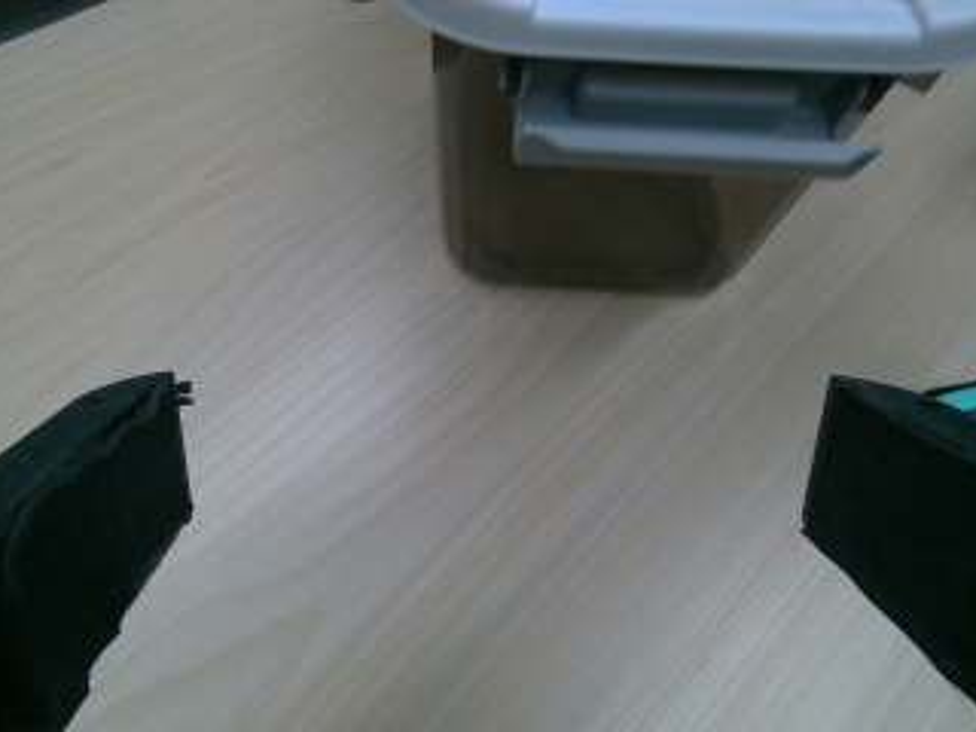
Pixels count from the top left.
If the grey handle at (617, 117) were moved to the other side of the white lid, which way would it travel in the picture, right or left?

Right.

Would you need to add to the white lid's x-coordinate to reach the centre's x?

No.

